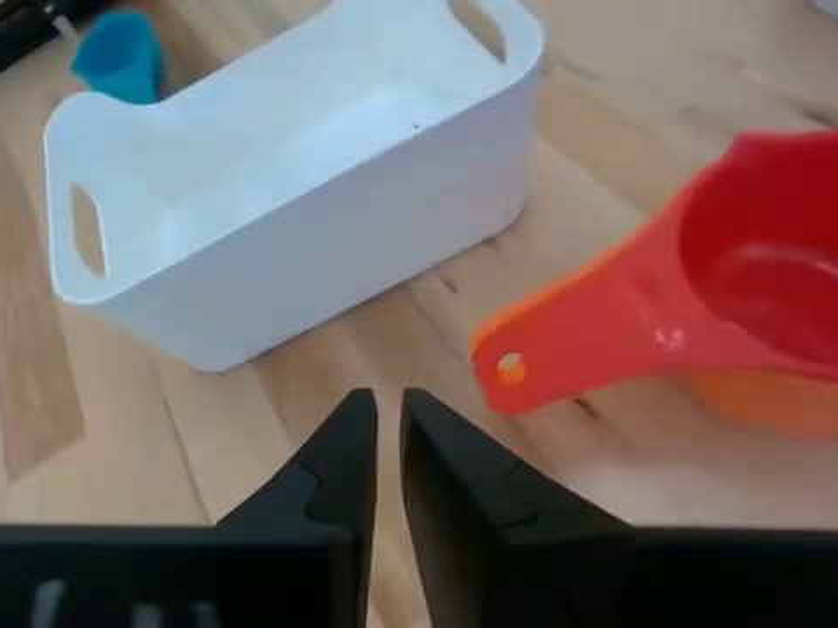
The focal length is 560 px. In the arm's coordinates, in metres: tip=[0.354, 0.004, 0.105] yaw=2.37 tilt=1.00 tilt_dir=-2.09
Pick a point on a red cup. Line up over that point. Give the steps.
Red cup: pixel (772, 286)
Going straight down, the gripper lands at: (481, 537)
Error right in the picture: about 0.110 m
Error up in the picture: about 0.071 m
Picture right, in the arm's axes = (cos(yaw), sin(yaw)) = (cos(2.37), sin(2.37)) = (-0.717, 0.697)
Picture up, in the arm's axes = (-sin(yaw), cos(yaw)) = (-0.697, -0.717)
Move = error right * picture right + error up * picture up = 0.110 * (-0.717, 0.697) + 0.071 * (-0.697, -0.717) = (-0.128, 0.026) m
Target = tip + move = (0.354, 0.004) + (-0.128, 0.026) = (0.226, 0.030) m
Length of the move = sqrt((-0.128)^2 + 0.026^2) = 0.131 m
Lined up before moving (within 0.02 m)? 0.131 >= 0.02, so no
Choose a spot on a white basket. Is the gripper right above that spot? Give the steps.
White basket: pixel (346, 227)
Going straight down, the gripper lands at: (481, 537)
Error right in the picture: about -0.026 m
Error up in the picture: about 0.098 m
Picture right, in the arm's axes = (cos(yaw), sin(yaw)) = (cos(2.37), sin(2.37)) = (-0.717, 0.697)
Picture up, in the arm's axes = (-sin(yaw), cos(yaw)) = (-0.697, -0.717)
Move = error right * picture right + error up * picture up = -0.026 * (-0.717, 0.697) + 0.098 * (-0.697, -0.717) = (-0.050, -0.088) m
Target = tip + move = (0.354, 0.004) + (-0.050, -0.088) = (0.304, -0.084) m
Length of the move = sqrt((-0.050)^2 + (-0.088)^2) = 0.101 m
Lined up (within 0.02 m)? 0.101 >= 0.02, so no
